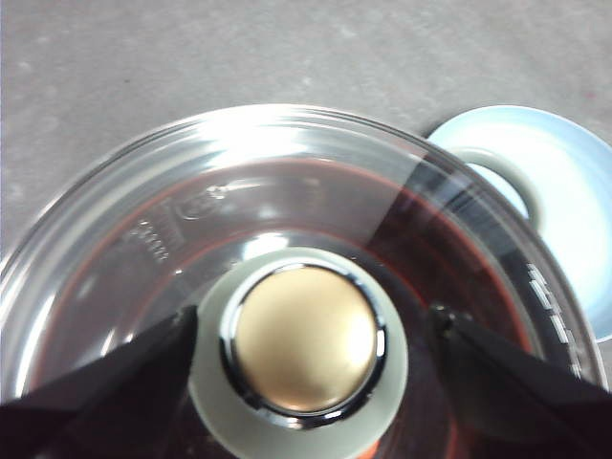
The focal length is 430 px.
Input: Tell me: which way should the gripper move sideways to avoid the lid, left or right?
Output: right
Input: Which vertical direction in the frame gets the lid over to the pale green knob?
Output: down
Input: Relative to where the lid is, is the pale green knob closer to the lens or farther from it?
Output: closer
